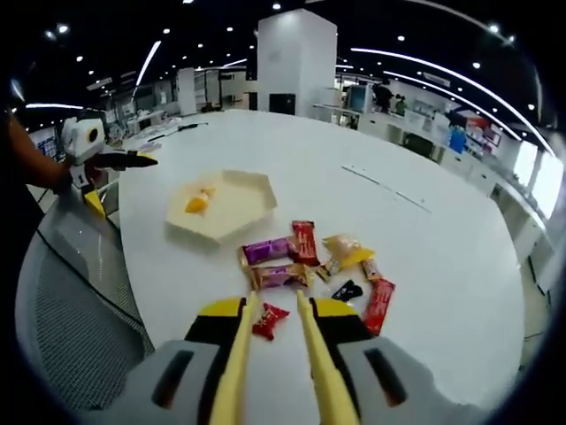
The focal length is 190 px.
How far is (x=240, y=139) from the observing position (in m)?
0.715

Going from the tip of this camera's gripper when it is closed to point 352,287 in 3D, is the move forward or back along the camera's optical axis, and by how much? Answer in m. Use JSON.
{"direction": "forward", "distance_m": 0.086}

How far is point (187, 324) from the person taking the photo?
0.572ft

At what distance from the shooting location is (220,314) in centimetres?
8.1

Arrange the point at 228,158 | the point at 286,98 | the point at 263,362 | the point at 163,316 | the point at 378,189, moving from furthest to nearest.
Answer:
the point at 286,98
the point at 228,158
the point at 378,189
the point at 163,316
the point at 263,362

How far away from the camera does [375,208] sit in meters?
0.359

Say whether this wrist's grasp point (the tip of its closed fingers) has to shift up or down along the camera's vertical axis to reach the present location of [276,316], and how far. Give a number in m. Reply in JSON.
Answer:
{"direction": "down", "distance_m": 0.053}

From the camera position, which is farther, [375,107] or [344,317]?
[375,107]

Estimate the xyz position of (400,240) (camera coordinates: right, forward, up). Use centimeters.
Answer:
(22.0, 28.5, -4.3)

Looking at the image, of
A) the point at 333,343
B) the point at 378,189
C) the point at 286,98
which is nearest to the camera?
the point at 333,343

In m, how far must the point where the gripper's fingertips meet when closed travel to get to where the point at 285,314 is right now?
0.078

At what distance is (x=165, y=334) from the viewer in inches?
6.23

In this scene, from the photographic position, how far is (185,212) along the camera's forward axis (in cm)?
32.9

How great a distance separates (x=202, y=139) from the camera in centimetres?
75.1

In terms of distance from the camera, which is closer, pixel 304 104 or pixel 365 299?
pixel 365 299

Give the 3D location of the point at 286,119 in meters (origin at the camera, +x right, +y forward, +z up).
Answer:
(0.052, 1.127, 0.657)

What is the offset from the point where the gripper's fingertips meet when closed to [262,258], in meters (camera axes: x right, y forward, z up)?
(-0.035, 0.121, -0.001)

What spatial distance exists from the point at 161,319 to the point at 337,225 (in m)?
0.311

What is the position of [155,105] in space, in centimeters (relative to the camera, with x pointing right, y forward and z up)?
(-425.1, 445.8, 381.0)

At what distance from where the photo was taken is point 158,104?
4518 mm

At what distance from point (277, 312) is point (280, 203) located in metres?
0.222

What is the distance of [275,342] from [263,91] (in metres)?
3.580

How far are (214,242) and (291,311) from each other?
160 millimetres

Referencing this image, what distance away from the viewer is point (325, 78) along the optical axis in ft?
8.377

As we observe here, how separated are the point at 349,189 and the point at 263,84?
10.880 feet

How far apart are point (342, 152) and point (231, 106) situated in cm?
657.4
